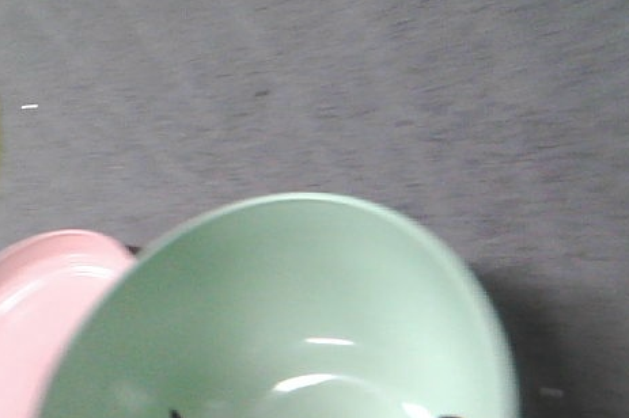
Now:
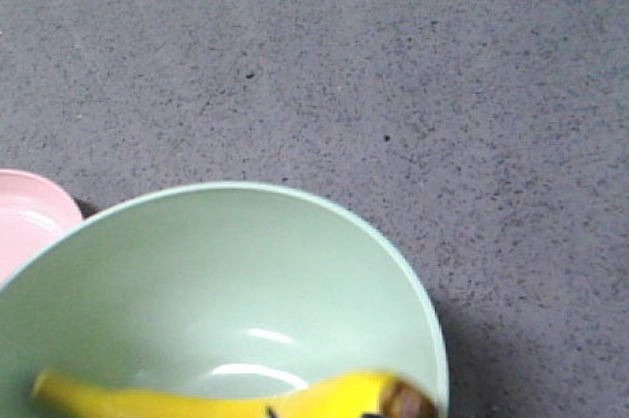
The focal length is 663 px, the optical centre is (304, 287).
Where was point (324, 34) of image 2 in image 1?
[327, 35]
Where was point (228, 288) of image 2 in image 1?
[276, 305]
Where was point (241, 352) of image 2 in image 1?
[301, 364]
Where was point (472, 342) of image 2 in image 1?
[530, 310]
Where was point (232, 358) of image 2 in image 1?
[298, 370]
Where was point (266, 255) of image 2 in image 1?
[304, 267]
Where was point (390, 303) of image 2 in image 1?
[431, 290]
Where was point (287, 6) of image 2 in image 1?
[287, 15]
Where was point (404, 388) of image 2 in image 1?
moved
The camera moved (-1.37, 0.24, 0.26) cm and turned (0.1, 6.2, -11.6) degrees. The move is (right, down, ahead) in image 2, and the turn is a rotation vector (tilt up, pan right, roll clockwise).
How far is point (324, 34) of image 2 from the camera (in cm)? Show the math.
Same point in image 1: (327, 35)
Lens distortion: small
Corrected for the turn = (327, 35) rotated by (-0.1, -6.2, 11.6) degrees = (306, 39)
Parallax in x = 306 − 324 = -18 px
Pixels from centre = 306 − 304 = 2 px
Depth = (focal length × move right − pixels from centre × move ahead) ÷ parallax = (663 × (-1.37) − 2 × 0.26) ÷ (-18) = (-908.31 − 0.52) ÷ (-18) = -908.83 ÷ (-18) = 50.5 cm
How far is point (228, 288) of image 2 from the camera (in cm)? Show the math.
Same point in image 1: (276, 305)
Lens distortion: small
Corrected for the turn = (276, 305) rotated by (-0.1, -6.2, 11.6) degrees = (201, 293)
Parallax in x = 201 − 228 = -27 px
Pixels from centre = 201 − 304 = -103 px
Depth = (focal length × move right − pixels from centre × move ahead) ÷ parallax = (663 × (-1.37) − (-103) × 0.26) ÷ (-27) = (-908.31 − (-26.78)) ÷ (-27) = -881.53 ÷ (-27) = 32.6 cm
